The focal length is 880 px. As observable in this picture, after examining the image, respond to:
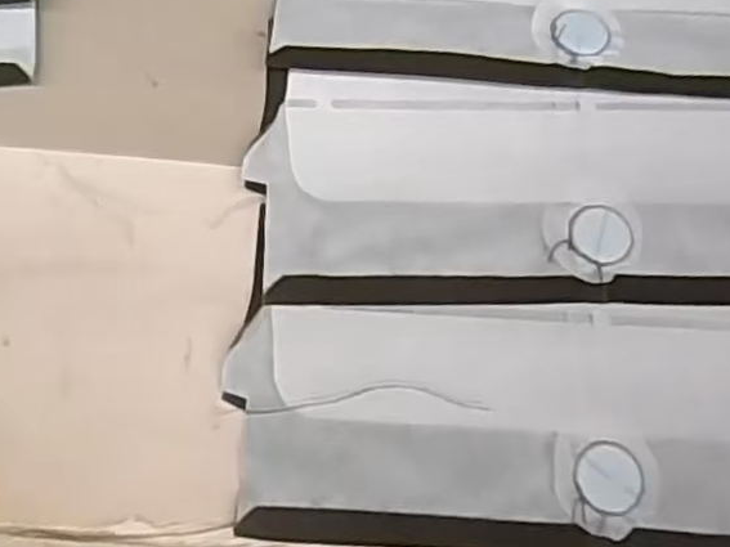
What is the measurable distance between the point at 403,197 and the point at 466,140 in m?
0.032

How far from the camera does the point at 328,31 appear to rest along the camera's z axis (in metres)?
0.322

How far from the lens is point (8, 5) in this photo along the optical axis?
31.4 centimetres

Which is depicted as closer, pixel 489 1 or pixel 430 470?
pixel 430 470

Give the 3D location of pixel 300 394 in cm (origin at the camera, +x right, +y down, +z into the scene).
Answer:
(-2.2, 3.8, 30.0)

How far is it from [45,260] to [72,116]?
0.053 meters

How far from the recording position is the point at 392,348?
12.02 inches

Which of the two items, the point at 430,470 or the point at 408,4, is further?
the point at 408,4

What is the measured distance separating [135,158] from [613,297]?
0.573 feet

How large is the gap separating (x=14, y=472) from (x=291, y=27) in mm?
179

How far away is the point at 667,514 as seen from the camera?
297 mm

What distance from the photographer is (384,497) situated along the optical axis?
29.5 cm

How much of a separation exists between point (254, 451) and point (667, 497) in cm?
13.2

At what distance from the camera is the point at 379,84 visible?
0.326 meters

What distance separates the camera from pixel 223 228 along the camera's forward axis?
1.026ft

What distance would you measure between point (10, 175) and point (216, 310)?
0.090 metres

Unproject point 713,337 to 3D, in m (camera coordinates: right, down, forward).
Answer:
(0.118, 0.020, 0.313)

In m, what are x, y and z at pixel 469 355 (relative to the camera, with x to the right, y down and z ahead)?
(0.035, 0.026, 0.306)

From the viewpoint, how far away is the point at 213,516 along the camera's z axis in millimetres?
292

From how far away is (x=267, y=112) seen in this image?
32.0cm
